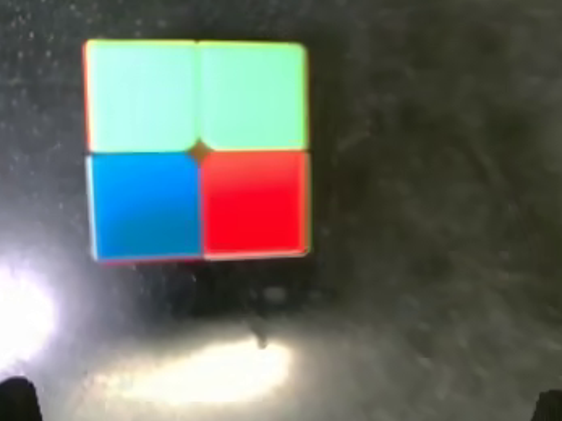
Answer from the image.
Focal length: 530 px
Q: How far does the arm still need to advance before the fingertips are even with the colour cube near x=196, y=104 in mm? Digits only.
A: 48
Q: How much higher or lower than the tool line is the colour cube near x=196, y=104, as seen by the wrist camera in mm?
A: up 42
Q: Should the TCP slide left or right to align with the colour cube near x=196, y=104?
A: left
